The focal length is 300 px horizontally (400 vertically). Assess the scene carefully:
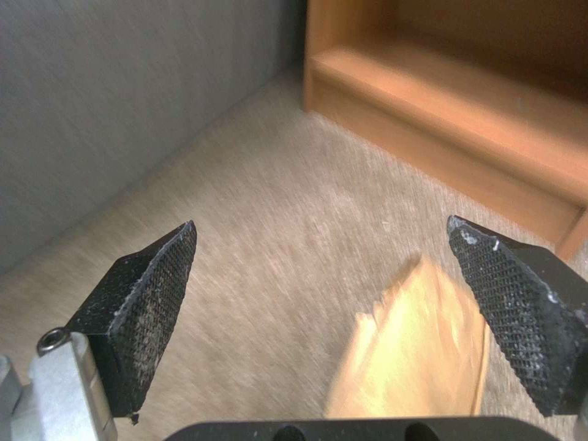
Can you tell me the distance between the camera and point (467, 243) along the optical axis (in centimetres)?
10.6

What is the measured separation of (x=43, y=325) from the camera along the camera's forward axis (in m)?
0.27

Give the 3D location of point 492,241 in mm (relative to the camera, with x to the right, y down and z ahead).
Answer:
(63, 5, 95)

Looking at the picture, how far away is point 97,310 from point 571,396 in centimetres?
12.0

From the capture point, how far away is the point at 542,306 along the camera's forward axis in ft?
0.25

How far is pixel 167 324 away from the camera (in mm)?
96

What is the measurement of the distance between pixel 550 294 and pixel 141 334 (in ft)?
0.35

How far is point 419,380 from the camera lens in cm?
22.6

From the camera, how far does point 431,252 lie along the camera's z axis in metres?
0.35

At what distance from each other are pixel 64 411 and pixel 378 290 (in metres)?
0.29

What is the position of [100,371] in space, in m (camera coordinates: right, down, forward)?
(-0.048, 0.028, 0.073)

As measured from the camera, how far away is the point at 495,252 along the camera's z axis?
0.09 meters

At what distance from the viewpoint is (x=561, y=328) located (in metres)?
0.07

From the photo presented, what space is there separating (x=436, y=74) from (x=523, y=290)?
459 mm

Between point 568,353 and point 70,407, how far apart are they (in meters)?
0.11

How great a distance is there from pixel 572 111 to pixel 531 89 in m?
0.06

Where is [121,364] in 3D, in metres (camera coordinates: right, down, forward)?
(-0.043, 0.027, 0.074)

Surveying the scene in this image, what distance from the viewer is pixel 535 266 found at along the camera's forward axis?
0.08 meters
